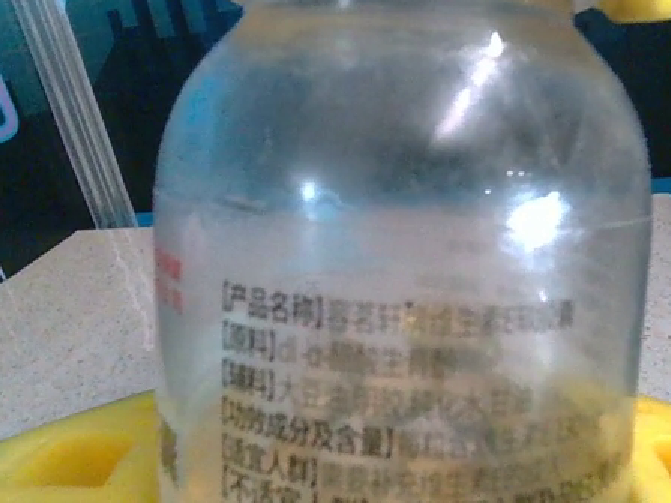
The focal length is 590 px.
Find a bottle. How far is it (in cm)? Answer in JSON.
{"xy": [403, 189], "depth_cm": 4.7}
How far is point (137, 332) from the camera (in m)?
0.496
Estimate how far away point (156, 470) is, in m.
0.061
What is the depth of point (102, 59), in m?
0.713
